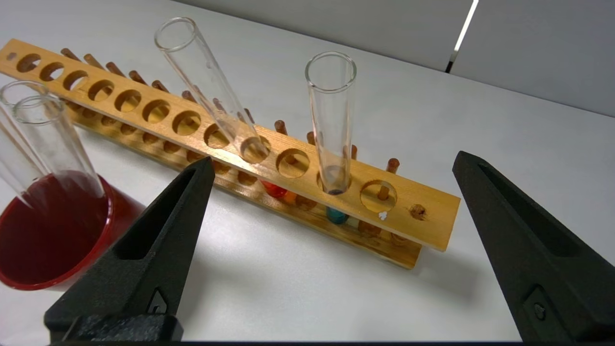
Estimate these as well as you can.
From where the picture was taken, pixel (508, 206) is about 9.2 centimeters away.
